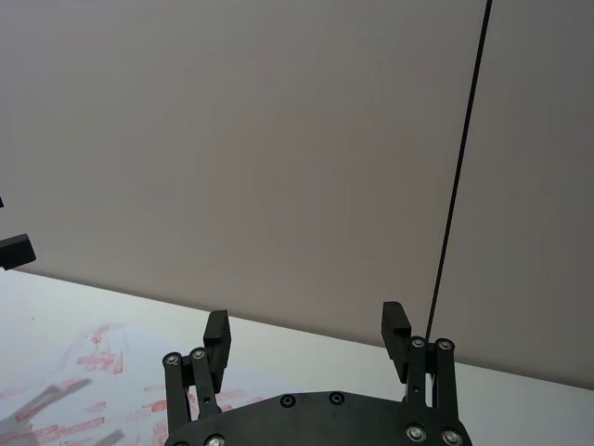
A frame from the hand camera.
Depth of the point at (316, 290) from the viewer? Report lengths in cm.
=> 45.2
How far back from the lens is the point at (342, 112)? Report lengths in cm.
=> 35.5
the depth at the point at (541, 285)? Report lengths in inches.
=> 14.4
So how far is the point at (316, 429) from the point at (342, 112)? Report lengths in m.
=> 0.304
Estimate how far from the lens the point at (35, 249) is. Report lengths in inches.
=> 22.6
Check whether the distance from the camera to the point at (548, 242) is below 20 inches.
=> Yep.
